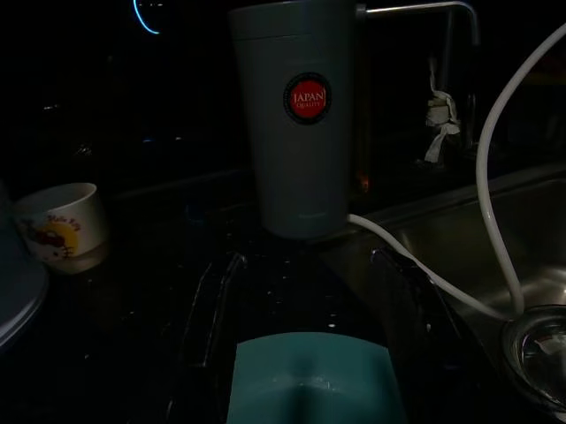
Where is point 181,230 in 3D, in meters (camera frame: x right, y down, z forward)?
(-0.135, 0.028, 0.465)

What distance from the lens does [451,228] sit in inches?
20.62

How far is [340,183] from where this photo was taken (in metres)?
0.405

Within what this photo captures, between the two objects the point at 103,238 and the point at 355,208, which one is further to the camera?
the point at 355,208

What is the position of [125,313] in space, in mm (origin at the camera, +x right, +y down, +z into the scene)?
(-149, 96, 331)

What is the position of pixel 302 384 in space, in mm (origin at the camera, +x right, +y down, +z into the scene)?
(11, 117, 238)

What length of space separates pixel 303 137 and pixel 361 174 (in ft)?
0.500

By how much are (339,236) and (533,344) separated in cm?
29.9

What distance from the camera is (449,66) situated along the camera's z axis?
1.673ft

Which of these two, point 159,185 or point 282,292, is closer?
point 282,292

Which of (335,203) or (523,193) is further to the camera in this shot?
(523,193)

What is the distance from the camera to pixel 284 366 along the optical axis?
246mm

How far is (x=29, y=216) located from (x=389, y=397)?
364 mm

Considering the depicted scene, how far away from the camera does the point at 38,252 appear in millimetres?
375

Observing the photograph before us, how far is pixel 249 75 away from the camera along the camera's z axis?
1.155ft

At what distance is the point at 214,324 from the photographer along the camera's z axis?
75mm

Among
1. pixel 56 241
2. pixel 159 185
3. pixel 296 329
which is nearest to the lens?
pixel 296 329

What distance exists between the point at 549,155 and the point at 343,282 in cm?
50.6

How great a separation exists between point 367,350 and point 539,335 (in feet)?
1.239

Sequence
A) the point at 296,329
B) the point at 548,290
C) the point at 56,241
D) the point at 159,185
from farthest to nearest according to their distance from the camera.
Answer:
the point at 548,290, the point at 159,185, the point at 56,241, the point at 296,329

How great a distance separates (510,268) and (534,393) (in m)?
0.190

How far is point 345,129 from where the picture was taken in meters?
0.379

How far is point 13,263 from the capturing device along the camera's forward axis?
1.240 ft
